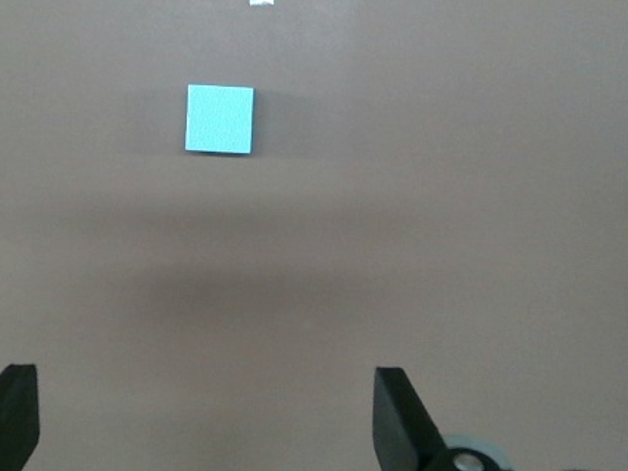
(1) The sky-blue cube at pixel (218, 111): how wide?
Solution: around 5.9 centimetres
(2) Quick one: depth of the sky-blue cube at pixel (218, 111)?
Solution: around 52.3 centimetres
